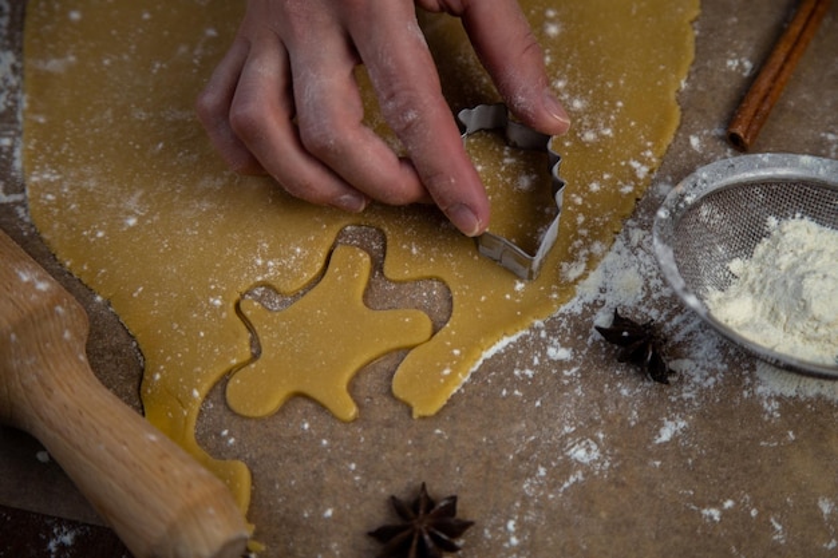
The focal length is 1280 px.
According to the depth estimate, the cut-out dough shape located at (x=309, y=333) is 42.1 centimeters from the camera.
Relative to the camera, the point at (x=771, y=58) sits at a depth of 46.8 centimeters.
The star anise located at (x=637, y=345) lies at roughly 40.6 centimeters from the camera.
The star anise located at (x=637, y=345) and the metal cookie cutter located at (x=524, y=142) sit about 8.9 centimeters from each other.
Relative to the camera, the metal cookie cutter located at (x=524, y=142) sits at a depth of 45.1 centimeters.
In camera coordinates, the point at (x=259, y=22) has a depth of 43.0 centimeters.
